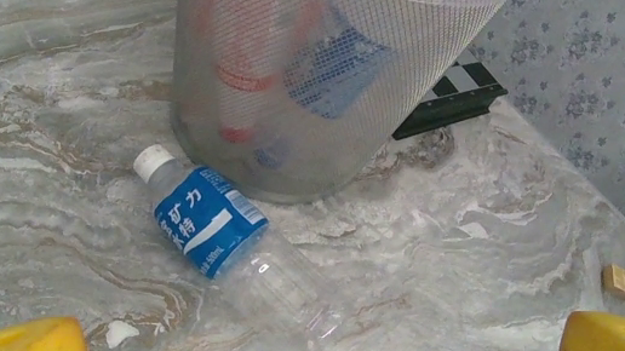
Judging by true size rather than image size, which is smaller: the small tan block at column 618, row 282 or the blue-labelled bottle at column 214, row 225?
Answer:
the small tan block
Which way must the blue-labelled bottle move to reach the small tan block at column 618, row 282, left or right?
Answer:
right
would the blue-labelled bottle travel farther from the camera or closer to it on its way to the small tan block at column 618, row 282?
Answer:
farther
